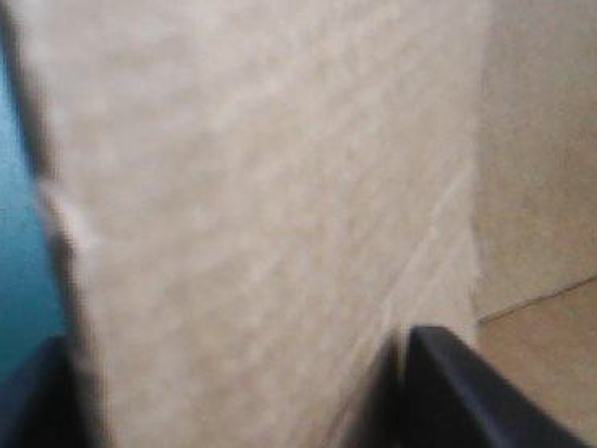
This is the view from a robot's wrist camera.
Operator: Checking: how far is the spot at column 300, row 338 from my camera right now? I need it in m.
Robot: approximately 0.094 m
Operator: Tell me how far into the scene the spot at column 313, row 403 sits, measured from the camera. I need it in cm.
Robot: approximately 9.9 cm
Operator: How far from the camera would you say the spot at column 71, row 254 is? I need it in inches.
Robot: approximately 2.6 in
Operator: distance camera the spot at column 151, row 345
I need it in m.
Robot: approximately 0.075 m
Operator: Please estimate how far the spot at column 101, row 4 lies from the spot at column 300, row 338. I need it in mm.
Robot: approximately 47 mm
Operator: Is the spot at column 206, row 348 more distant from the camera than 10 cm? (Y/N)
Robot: N
